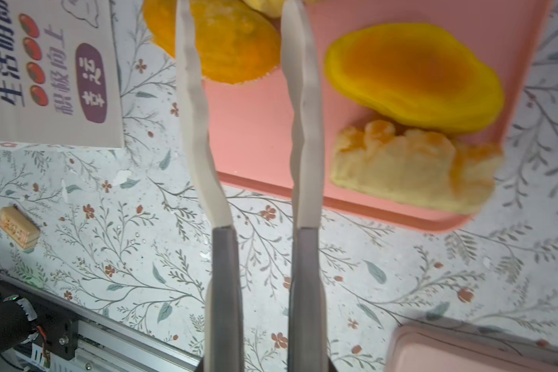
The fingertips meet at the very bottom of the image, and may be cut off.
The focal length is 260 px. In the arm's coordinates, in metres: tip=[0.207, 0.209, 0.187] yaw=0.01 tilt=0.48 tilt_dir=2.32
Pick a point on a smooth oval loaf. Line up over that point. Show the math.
Smooth oval loaf: at (405, 69)
Spot straight below the gripper: (263, 364)
Error right in the image ≈ 0.059 m
Error up in the image ≈ 0.133 m
Image right, in the arm's axes = (cos(yaw), sin(yaw)) = (cos(0.01), sin(0.01)) = (1.000, 0.010)
Image up, in the arm's axes = (-sin(yaw), cos(yaw)) = (-0.010, 1.000)
Move = error right · image right + error up · image up = 0.059 · (1.000, 0.010) + 0.133 · (-0.010, 1.000) = (0.058, 0.134) m
Target = tip + move = (0.207, 0.209) + (0.058, 0.134) = (0.265, 0.343) m
Length of the move = √(0.058² + 0.134²) = 0.146 m
Already lined up (within 0.02 m)? 0.146 ≥ 0.02, so no
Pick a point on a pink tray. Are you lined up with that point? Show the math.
Pink tray: at (495, 20)
Spot straight below the gripper: (263, 364)
Error right in the image ≈ 0.124 m
Error up in the image ≈ 0.172 m
Image right, in the arm's axes = (cos(yaw), sin(yaw)) = (cos(0.01), sin(0.01)) = (1.000, 0.010)
Image up, in the arm's axes = (-sin(yaw), cos(yaw)) = (-0.010, 1.000)
Move = error right · image right + error up · image up = 0.124 · (1.000, 0.010) + 0.172 · (-0.010, 1.000) = (0.122, 0.173) m
Target = tip + move = (0.207, 0.209) + (0.122, 0.173) = (0.329, 0.382) m
Length of the move = √(0.122² + 0.173²) = 0.212 m
Lined up (within 0.02 m)? 0.212 ≥ 0.02, so no
